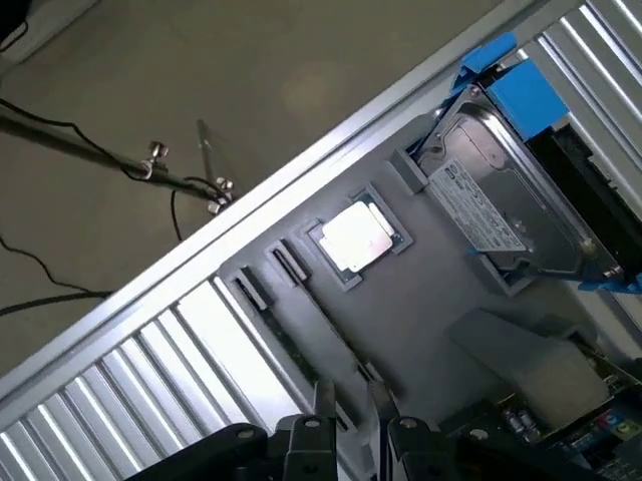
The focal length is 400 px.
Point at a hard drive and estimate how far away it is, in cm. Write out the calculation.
Position in the image: (489, 182)
Endpoints: (439, 121), (566, 278)
Apparent size = sqrt((566 - 439)**2 + (278 - 121)**2) = 202 px
Real size ~ 9.8 cm
Distance = focal length * real size / apparent size = 400 * 9.8 / 202 = 19.4 cm
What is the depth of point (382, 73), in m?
1.170
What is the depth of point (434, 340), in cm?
29.7
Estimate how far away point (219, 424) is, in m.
0.320
